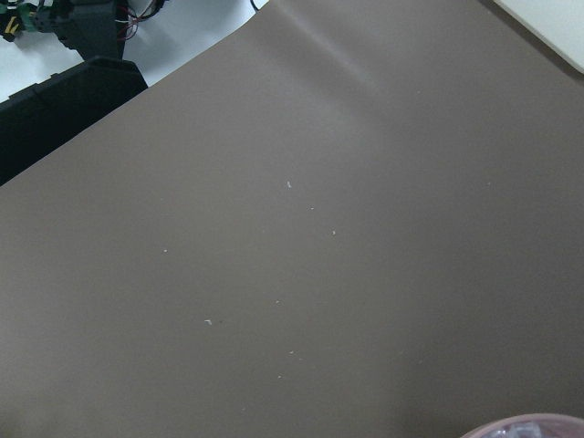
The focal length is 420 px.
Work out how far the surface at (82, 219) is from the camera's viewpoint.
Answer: 44.6 centimeters
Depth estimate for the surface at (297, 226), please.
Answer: 44.1 centimeters
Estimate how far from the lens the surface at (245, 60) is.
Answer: 51.0 centimeters
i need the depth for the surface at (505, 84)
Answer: 49.5 centimeters
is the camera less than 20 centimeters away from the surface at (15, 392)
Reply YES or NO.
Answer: NO
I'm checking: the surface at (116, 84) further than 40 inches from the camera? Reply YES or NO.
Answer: NO
